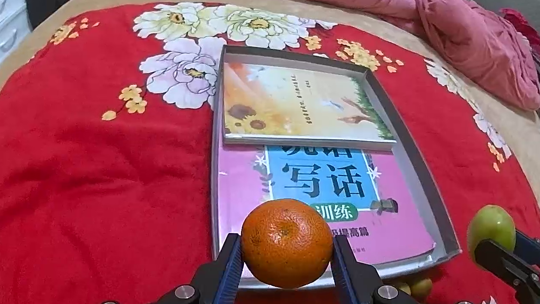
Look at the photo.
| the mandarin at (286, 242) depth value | 9.9 cm. |
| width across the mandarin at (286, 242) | 3.8 cm. |
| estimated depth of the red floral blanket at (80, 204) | 18.5 cm. |
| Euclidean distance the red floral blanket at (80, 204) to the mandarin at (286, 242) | 20.7 cm. |
